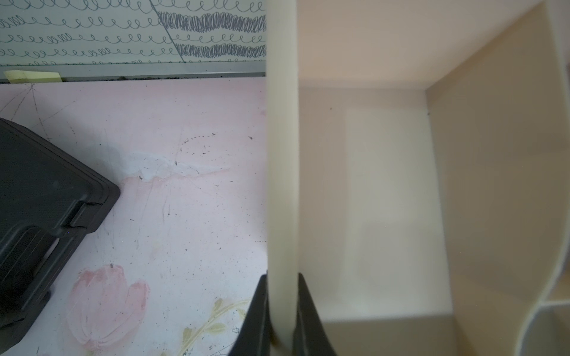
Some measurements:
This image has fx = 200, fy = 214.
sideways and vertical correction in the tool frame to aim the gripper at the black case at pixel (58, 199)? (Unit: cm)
Shift 27.1 cm to the left and 4.8 cm down.
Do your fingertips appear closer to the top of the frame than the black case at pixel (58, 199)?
No.
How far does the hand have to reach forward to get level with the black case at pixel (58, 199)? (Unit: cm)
About 14.1 cm along the axis.
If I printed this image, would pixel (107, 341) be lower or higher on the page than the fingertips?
Pixel (107, 341) is lower in the image.
